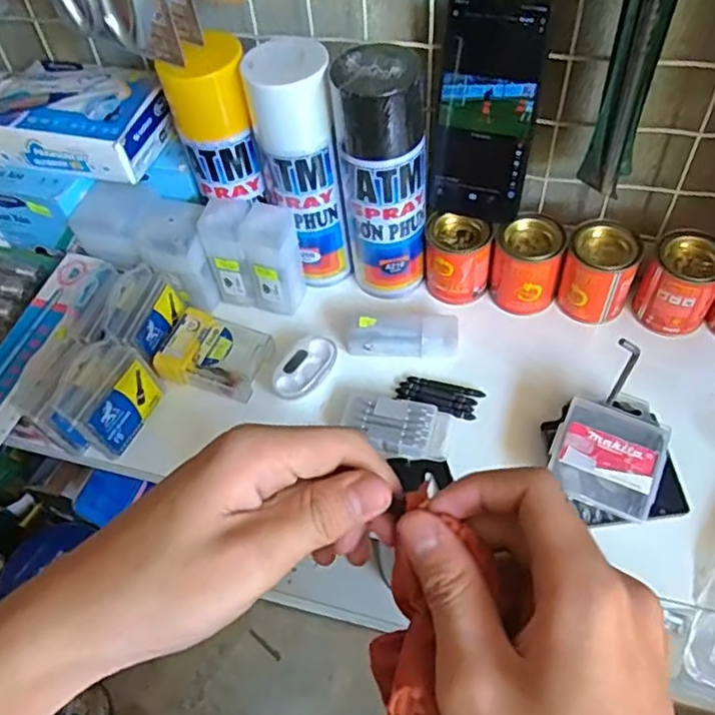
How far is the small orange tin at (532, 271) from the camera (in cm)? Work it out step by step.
Endpoints: (527, 213), (527, 315)
Physical size ≈ 8.5 cm
Apparent size = 315 − 213 = 102 px
Focal length ≈ 640 px
Depth = focal length × physical size ÷ apparent size = 640 × 8.5 ÷ 102 = 53.3 cm
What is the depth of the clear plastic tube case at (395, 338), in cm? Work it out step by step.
Endpoints: (346, 335), (458, 335)
Physical size ≈ 9.3 cm
Apparent size = 458 − 346 = 112 px
Depth = focal length × physical size ÷ apparent size = 640 × 9.3 ÷ 112 = 53.1 cm
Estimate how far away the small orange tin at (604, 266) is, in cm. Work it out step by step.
Endpoints: (613, 222), (586, 324)
Physical size ≈ 8.6 cm
Apparent size = √((613 − 586)² + (324 − 222)²) = 106 px
Depth = focal length × physical size ÷ apparent size = 640 × 8.6 ÷ 106 = 51.9 cm
